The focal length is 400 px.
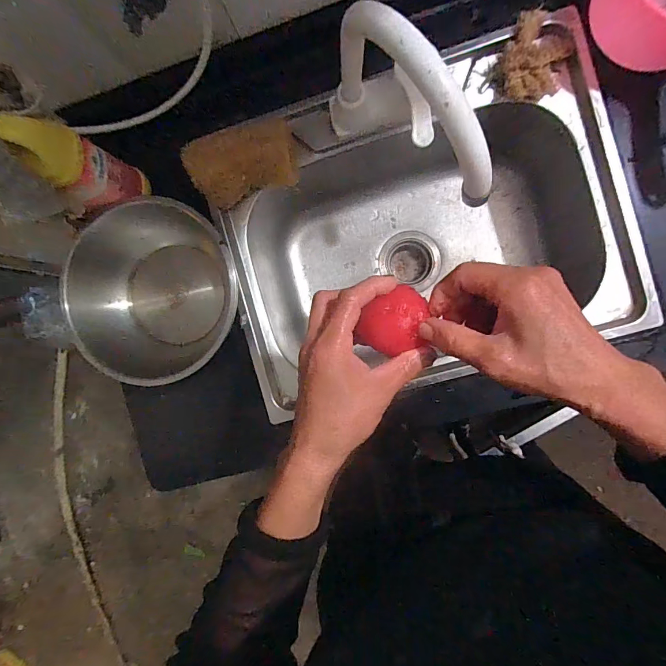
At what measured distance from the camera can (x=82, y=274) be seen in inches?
20.97

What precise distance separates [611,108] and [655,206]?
5.28 inches

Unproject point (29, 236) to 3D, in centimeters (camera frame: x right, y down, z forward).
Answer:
(-36.5, -11.5, 48.3)

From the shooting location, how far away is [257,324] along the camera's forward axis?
56.7 centimetres

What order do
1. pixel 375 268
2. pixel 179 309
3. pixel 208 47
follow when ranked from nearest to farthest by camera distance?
pixel 208 47
pixel 179 309
pixel 375 268

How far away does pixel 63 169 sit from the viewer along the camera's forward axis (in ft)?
1.39

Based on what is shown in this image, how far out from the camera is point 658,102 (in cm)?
48.3

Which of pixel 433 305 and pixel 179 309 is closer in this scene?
pixel 433 305

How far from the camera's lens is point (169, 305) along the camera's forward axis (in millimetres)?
581

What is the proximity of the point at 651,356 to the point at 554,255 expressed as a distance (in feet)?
0.72

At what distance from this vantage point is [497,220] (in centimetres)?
69.4

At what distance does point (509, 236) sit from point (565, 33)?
0.28m

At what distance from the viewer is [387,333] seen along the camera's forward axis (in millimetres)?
306

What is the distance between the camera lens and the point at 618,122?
1.635 feet

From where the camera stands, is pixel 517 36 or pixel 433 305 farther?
pixel 517 36

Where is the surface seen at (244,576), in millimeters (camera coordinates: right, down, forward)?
(-65, 180, 296)

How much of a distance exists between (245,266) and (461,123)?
37.2cm

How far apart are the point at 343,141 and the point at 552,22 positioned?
291 mm

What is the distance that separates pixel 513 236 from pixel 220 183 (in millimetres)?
486

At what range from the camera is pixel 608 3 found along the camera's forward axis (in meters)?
0.46

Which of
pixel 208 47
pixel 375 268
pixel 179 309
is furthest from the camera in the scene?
pixel 375 268

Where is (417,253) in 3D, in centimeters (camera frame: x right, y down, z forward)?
(15.7, -14.8, 74.8)

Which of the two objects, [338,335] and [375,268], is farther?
[375,268]
